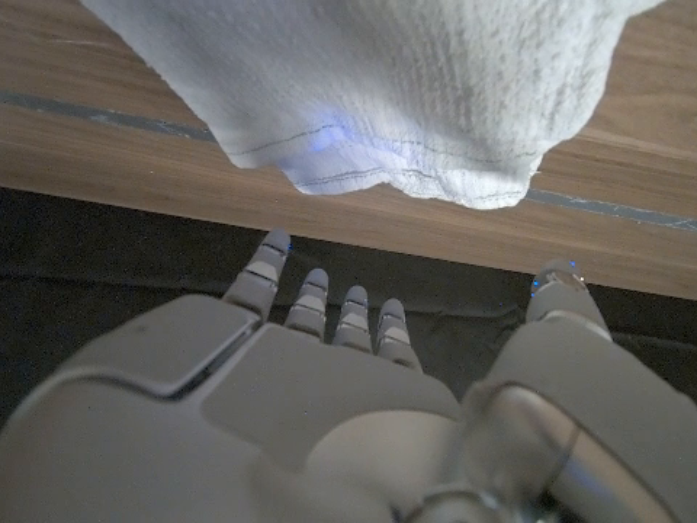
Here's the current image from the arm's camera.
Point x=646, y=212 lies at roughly 24 centimeters from the camera.
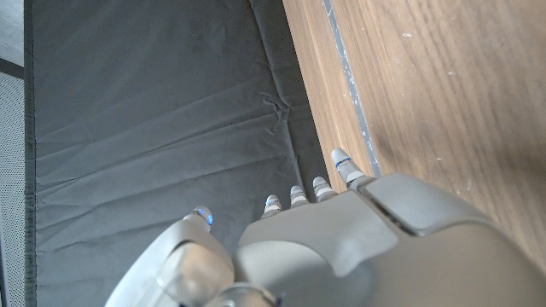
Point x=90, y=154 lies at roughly 54 centimeters from the camera.
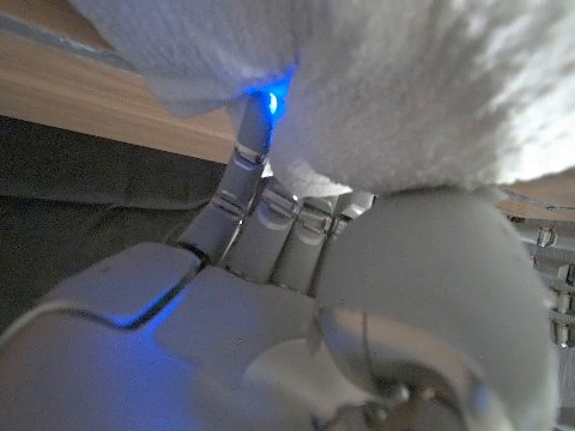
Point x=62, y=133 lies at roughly 34 centimeters from the camera.
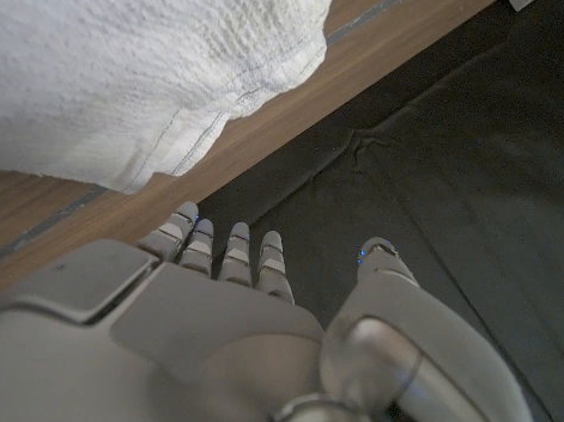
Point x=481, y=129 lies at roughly 58 centimeters from the camera.
